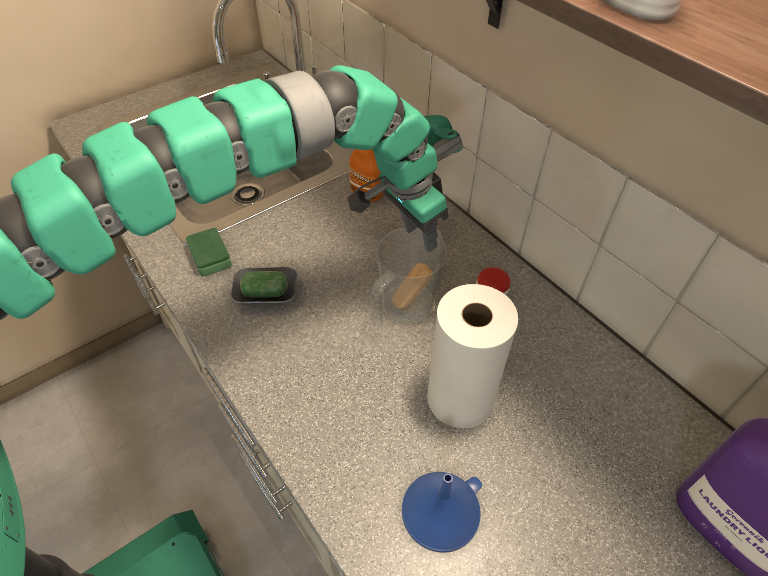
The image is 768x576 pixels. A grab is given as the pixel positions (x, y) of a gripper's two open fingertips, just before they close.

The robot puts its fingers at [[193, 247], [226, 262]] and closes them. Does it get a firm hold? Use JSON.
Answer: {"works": false, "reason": "too_narrow"}

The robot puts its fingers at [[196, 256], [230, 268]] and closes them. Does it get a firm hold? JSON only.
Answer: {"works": false, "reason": "finger_hits_object"}

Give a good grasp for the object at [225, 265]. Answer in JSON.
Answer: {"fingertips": [[189, 262], [230, 248]]}

